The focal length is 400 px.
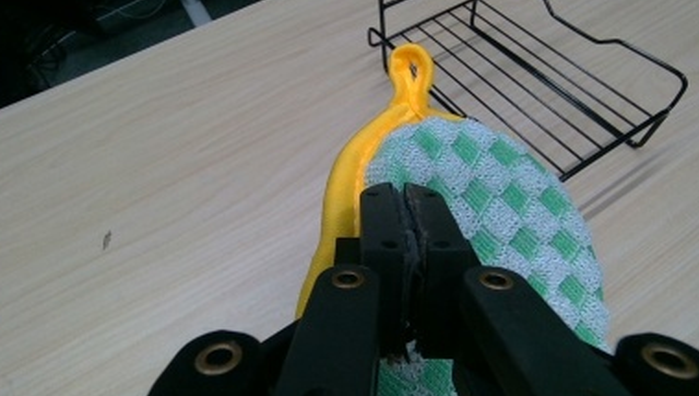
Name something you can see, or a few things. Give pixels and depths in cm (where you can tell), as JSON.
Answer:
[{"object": "pot holder", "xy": [489, 205], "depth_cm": 14.1}, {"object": "wire rack", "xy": [544, 59]}]

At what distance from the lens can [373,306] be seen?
0.215 feet

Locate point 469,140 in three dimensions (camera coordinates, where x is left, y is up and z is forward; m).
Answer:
(-0.046, 0.022, 0.150)

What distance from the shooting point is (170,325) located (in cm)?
27.4

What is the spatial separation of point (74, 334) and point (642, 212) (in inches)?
15.94

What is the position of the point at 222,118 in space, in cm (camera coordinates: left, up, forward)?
(11.7, 7.3, 37.3)

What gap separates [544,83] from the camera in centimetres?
35.0

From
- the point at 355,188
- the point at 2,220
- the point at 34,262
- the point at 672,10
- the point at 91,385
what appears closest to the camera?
the point at 355,188

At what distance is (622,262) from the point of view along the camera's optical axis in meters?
0.259

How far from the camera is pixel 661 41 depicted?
36.1 cm

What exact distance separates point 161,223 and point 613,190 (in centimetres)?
34.5

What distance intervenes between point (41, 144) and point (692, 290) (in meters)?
0.536

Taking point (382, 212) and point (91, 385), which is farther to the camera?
point (91, 385)

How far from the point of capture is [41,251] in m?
0.319

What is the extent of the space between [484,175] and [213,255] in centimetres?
22.0

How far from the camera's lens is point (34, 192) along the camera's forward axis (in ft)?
1.156

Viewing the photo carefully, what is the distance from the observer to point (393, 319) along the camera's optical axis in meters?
0.083

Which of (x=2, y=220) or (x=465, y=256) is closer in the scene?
(x=465, y=256)
